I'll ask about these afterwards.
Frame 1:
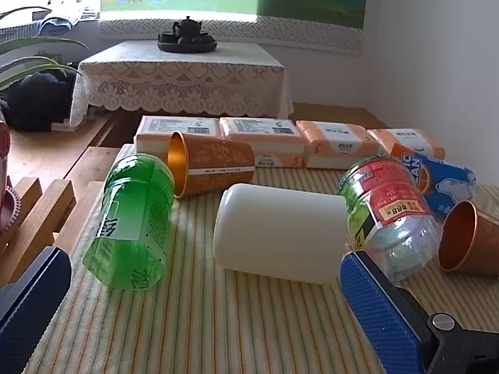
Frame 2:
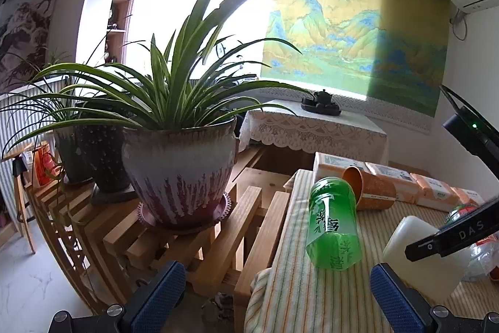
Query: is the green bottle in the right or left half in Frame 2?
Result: right
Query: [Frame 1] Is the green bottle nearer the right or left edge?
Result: left
